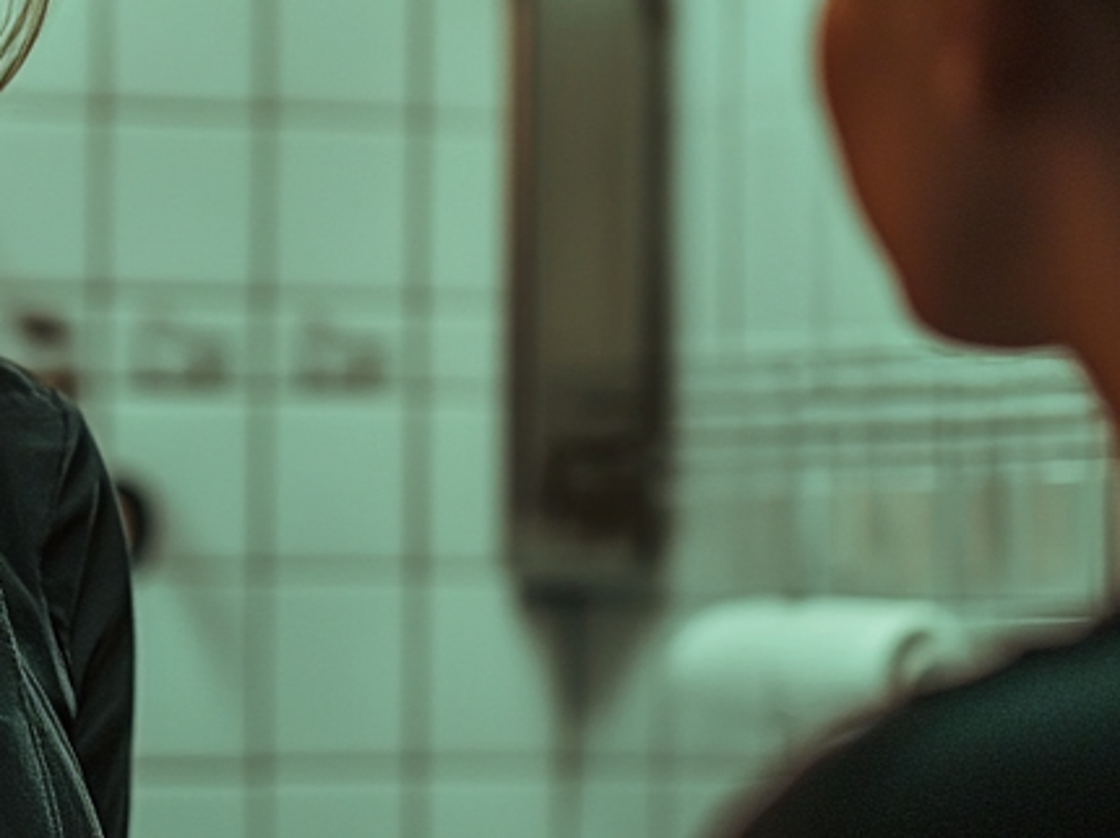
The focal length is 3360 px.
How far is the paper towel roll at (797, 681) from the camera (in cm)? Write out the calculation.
Edges: (663, 663), (965, 656)
True span ≈ 25.0 cm
Apparent span = √((965 - 663)² + (663 - 656)²) = 302 px
Depth = focal length · true span / apparent span = 3360 · 25.0 / 302 = 278.1 cm
